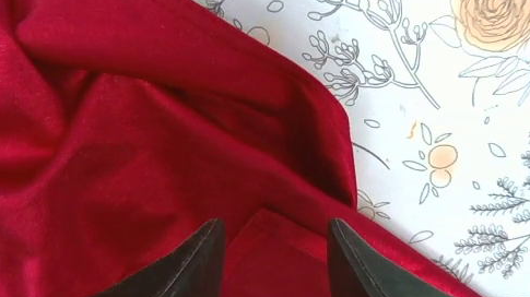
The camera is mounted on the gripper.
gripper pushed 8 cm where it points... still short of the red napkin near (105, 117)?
no
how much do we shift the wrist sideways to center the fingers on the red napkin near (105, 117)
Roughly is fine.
7 cm to the left
